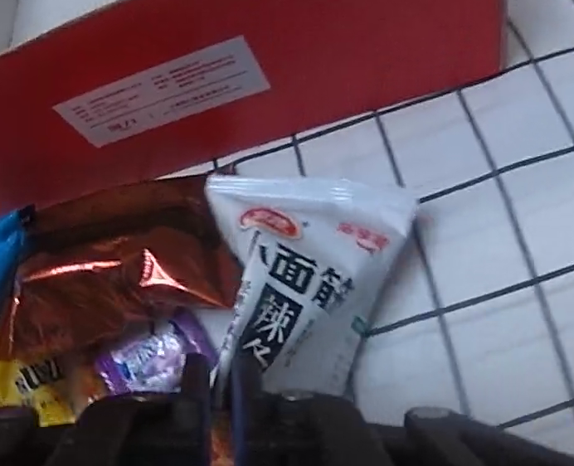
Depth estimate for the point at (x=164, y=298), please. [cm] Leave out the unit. 21.5
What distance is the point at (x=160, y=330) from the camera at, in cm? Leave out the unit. 23.9
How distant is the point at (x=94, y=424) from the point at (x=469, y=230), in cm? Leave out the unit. 17.8
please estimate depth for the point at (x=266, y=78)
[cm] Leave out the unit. 23.4
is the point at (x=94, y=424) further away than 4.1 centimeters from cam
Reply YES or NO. YES.
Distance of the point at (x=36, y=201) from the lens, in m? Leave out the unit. 0.283
